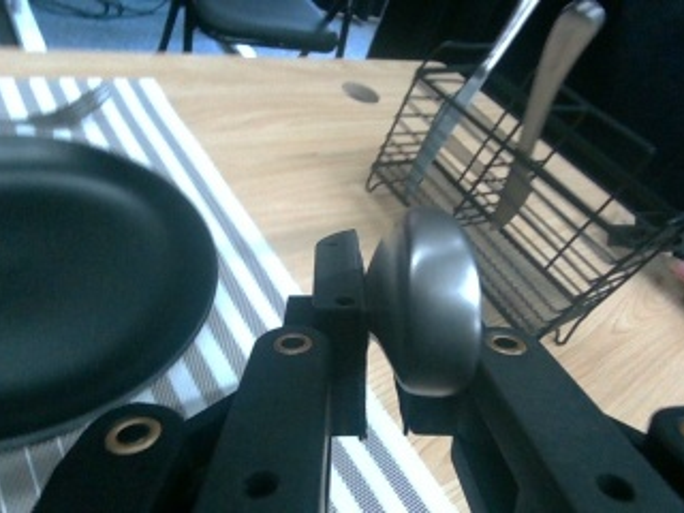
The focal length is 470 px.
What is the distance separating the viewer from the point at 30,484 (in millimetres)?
197

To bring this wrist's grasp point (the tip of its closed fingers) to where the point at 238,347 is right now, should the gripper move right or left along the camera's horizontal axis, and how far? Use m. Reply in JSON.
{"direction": "left", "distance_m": 0.069}

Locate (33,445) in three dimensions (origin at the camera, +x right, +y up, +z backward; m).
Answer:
(-0.142, -0.087, -0.207)

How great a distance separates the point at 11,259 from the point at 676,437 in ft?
0.992

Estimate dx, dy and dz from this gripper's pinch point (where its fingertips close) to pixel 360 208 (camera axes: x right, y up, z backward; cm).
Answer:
(1.0, 5.1, -30.3)

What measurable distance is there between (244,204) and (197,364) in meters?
0.150

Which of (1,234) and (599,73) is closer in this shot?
(1,234)

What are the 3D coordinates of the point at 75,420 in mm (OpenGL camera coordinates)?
(-115, -71, -196)

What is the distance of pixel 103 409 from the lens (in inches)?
8.00

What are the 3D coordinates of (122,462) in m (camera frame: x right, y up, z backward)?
(-0.025, -0.024, -0.053)

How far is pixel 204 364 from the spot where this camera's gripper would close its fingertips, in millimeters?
181

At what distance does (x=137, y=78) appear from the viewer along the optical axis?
441 millimetres

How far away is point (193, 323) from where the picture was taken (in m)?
0.246

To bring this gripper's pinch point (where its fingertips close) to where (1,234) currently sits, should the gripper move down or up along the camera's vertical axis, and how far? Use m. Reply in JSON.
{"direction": "up", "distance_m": 0.021}

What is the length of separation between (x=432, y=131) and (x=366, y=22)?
2.565 m

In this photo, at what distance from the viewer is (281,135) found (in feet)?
1.497

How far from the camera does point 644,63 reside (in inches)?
49.08

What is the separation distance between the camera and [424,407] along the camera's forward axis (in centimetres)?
8.3

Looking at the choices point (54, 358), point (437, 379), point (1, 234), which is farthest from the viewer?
point (1, 234)

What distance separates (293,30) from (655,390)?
1.047 m

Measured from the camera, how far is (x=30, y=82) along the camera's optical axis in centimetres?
38.5

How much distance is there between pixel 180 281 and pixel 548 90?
23.0 centimetres

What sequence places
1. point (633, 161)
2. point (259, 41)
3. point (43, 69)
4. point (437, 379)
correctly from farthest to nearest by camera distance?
point (633, 161), point (259, 41), point (43, 69), point (437, 379)

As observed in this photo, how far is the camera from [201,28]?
1.031 m

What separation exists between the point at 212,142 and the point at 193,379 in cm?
23.4

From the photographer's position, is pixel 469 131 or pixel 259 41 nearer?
pixel 469 131

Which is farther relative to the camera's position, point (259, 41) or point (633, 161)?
point (633, 161)
